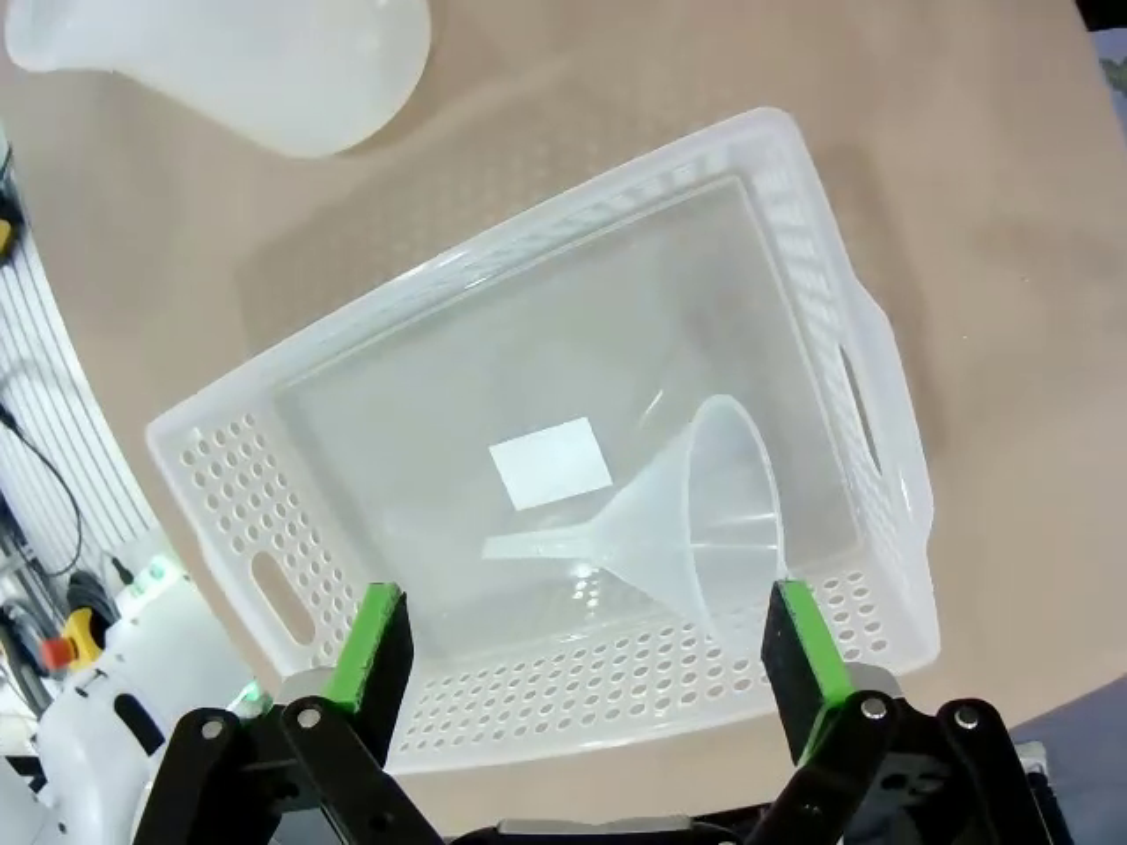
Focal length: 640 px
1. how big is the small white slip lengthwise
~5.1 centimeters
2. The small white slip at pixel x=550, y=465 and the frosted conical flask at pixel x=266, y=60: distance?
~24.6 centimeters
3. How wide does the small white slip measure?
~3.5 centimeters
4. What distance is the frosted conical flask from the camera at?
~24.8 centimeters
